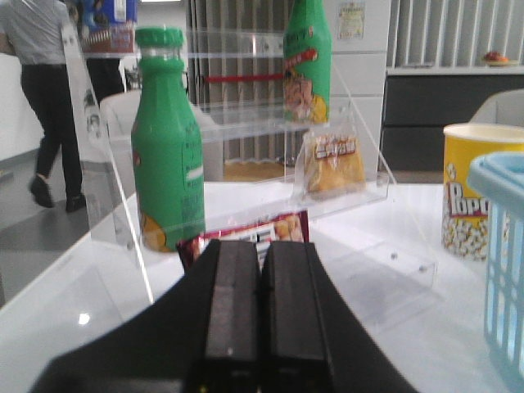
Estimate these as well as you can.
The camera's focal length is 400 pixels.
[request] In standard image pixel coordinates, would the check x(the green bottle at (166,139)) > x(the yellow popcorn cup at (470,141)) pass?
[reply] no
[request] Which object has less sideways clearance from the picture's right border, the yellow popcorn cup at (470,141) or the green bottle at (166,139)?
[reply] the yellow popcorn cup
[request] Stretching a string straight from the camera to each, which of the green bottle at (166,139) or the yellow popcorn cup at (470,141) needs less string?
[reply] the green bottle
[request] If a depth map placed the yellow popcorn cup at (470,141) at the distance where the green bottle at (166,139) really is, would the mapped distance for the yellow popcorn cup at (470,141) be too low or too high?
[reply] too low
